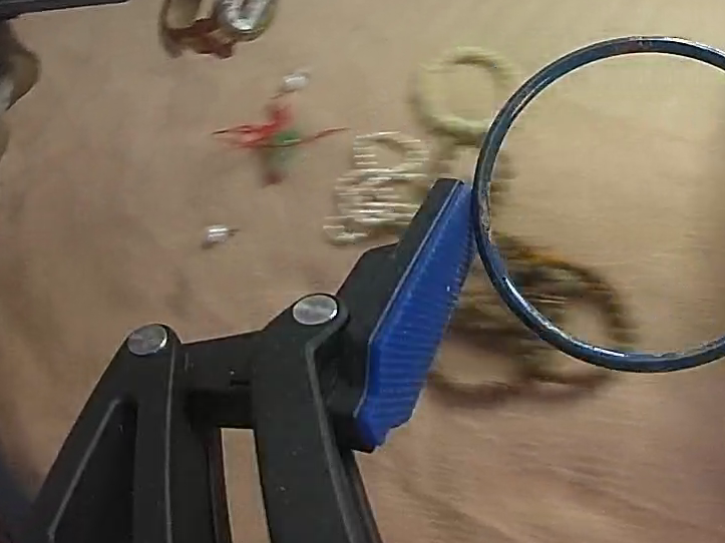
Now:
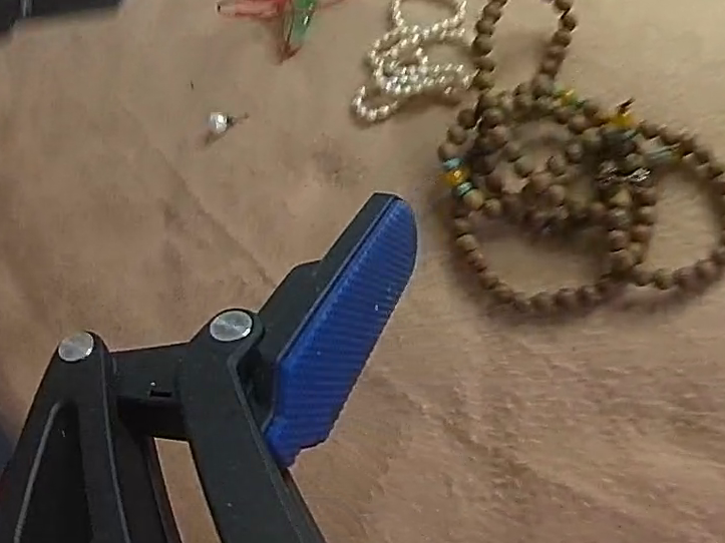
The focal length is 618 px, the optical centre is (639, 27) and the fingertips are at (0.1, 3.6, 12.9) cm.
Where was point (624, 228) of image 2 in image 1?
[542, 336]
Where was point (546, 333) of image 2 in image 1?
[474, 414]
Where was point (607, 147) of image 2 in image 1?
[533, 275]
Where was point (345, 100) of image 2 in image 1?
[321, 224]
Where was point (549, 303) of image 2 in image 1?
[478, 391]
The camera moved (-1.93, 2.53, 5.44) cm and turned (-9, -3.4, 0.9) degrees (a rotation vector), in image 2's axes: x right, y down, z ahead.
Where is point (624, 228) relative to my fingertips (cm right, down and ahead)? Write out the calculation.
Same point in image 1: (542, 336)
Lens distortion: too large to triangulate
Depth by eye ~ 17.7 cm
Right of the camera ~ -0.5 cm
Down from the camera ~ 6.0 cm
From the fingertips = (right, down, depth) - fingertips = (-0.5, 6.0, 17.7) - (0.1, 3.6, 12.9) = (-0.6, 2.4, 4.8) cm
Between the fingers? no
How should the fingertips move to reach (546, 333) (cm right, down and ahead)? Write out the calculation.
Same point in image 1: (474, 414)
Lens distortion: too large to triangulate
Depth by eye ~ 16.2 cm
Right of the camera ~ -2.7 cm
Down from the camera ~ 8.9 cm
From the fingertips = (right, down, depth) - fingertips = (-2.7, 8.9, 16.2) - (0.1, 3.6, 12.9) = (-2.8, 5.3, 3.3) cm
Between the fingers? no
